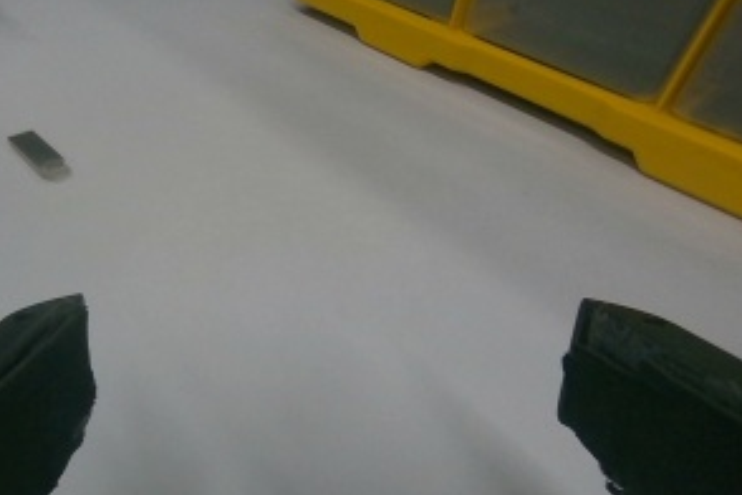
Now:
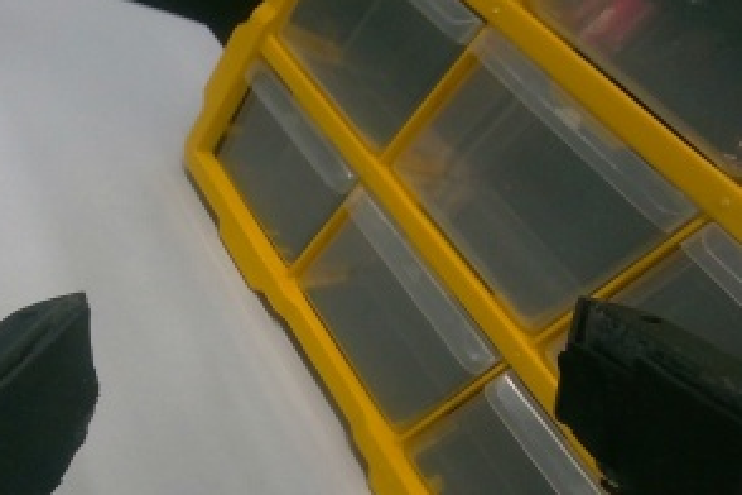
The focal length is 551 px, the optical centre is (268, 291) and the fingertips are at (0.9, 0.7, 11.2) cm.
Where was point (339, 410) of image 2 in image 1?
[570, 123]
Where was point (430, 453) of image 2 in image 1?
[715, 98]
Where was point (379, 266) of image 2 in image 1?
out of view
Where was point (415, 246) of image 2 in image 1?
out of view
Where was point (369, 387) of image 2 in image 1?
[596, 79]
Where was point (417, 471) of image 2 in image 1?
[698, 123]
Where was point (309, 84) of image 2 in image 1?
out of view
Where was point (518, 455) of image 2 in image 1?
out of view
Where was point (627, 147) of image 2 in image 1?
out of view
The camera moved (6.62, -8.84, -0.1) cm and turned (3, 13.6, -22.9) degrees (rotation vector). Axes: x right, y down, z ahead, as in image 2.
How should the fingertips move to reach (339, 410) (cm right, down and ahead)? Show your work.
In image 1: (570, 123)
Lens distortion: small
Without the rotation = (570, 123) rotated by (-3, -13.6, 22.9) degrees = (448, 260)
Disparity in y = 260 - 410 = -150 px
Pixels from centre = 260 - 291 = -31 px
Depth = (focal length * move down - pixels from centre * move ahead) / disparity = (551 * (-8.84) - (-31) * (-0.1)) / (-150) = (-4870.84 - 3.1) / (-150) = -4873.94 / (-150) = 32.5 cm
Right of the camera = (x - centre x) * depth / focal length = (339 - 268) * 32.5 / 551 = 4.2 cm
Down from the camera = (y - centre y) * depth / focal length = (410 - 291) * 32.5 / 551 = 7.0 cm
From the fingertips = (right, down, depth) - fingertips = (4.2, 7.0, 32.5) - (0.9, 0.7, 11.2) = (3.3, 6.3, 21.3) cm
Between the fingers? no
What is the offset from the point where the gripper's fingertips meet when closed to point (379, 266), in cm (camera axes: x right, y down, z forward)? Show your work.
In image 1: out of view, so can't triangulate
Depth: about 30.2 cm
Right of the camera = (x - centre x) * depth / focal length = (379 - 268) * 30.2 / 551 = 6.1 cm
Down from the camera = (y - centre y) * depth / focal length = (266 - 291) * 30.2 / 551 = -1.4 cm
From the fingertips = (right, down, depth) - fingertips = (6.1, -1.4, 30.2) - (0.9, 0.7, 11.2) = (5.2, -2.1, 19.0) cm
Between the fingers? no
